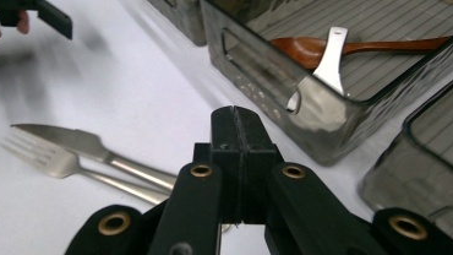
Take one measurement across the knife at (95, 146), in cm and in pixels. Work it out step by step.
Real span ≈ 1.7 cm
Edges: (91, 158), (99, 139)
Span in the image = √((99 − 91)² + (158 − 139)²) = 21 px
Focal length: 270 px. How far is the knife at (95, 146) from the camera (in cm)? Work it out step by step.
Distance = focal length × real span / span in the image = 270 × 1.7 / 21 = 21.9 cm
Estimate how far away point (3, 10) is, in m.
0.249
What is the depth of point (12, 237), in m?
0.191
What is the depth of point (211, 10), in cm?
20.4
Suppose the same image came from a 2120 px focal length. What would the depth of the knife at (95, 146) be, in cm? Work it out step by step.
Distance = focal length × real span / span in the image = 2120 × 1.7 / 21 = 171.6 cm
